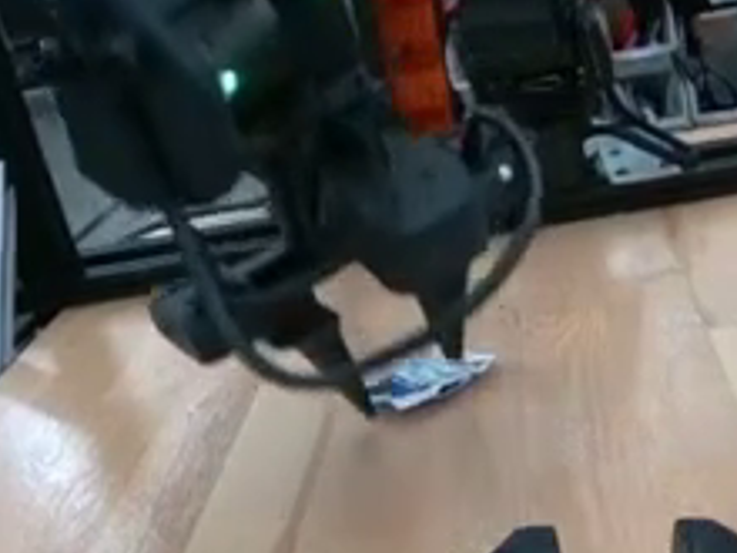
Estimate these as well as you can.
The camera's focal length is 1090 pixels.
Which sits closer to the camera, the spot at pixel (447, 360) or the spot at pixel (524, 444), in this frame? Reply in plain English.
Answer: The spot at pixel (524, 444) is nearer the lens.
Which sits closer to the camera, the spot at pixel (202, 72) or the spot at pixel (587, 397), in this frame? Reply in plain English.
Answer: The spot at pixel (202, 72) is nearer the lens.
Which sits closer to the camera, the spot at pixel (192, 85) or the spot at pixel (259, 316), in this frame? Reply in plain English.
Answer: The spot at pixel (192, 85) is nearer the lens.
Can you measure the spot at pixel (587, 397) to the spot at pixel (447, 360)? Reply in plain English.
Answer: Around 8.6 cm, point to point.
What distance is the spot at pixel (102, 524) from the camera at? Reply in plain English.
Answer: It's about 48.2 cm away.
